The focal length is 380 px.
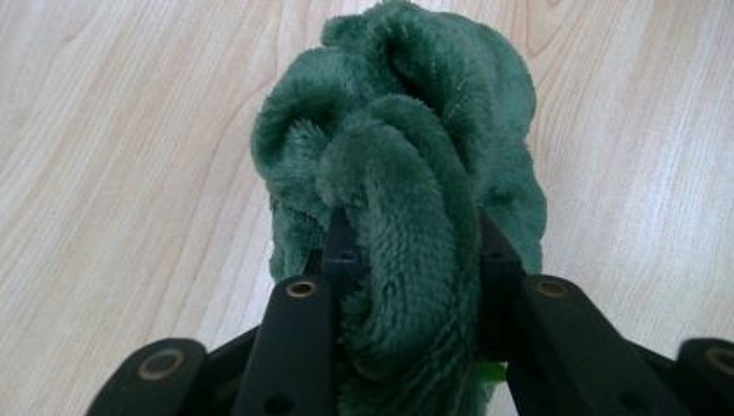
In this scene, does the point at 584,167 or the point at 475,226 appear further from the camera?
the point at 584,167

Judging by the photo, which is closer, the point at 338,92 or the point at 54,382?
the point at 338,92

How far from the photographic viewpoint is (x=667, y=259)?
6.68 inches

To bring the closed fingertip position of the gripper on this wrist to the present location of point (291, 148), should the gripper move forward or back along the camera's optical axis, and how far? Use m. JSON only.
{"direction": "back", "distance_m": 0.018}

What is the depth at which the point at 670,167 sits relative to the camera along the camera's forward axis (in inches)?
6.83

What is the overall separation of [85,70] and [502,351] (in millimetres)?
227

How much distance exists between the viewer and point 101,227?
0.596ft

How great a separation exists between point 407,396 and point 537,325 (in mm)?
26

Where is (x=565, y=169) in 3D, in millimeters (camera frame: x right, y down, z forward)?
(93, -18, 175)

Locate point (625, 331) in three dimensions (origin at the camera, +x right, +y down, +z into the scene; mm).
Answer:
(116, 56, 168)

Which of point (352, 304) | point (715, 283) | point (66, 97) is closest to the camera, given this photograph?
point (352, 304)

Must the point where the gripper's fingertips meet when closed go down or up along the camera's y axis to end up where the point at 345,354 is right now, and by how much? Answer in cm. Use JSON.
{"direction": "down", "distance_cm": 2.0}

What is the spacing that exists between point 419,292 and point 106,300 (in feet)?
0.583

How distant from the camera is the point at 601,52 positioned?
0.180m

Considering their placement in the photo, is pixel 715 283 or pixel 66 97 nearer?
pixel 715 283

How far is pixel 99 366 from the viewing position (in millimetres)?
176

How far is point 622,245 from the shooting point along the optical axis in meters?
0.171

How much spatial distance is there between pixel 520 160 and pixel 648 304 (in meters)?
0.107

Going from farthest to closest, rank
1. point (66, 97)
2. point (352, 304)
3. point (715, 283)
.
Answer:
point (66, 97), point (715, 283), point (352, 304)

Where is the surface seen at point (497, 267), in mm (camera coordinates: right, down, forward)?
(27, 12, 77)

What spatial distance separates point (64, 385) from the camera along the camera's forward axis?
0.176 meters

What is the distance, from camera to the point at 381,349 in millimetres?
67

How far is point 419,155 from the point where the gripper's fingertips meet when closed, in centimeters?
3.9

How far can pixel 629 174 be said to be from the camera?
0.174 meters

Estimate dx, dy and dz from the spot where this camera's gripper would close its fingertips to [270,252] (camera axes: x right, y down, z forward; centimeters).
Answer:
(-5.5, 1.3, 6.4)

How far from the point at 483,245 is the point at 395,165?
0.027 metres

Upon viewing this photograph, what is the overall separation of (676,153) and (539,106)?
66mm
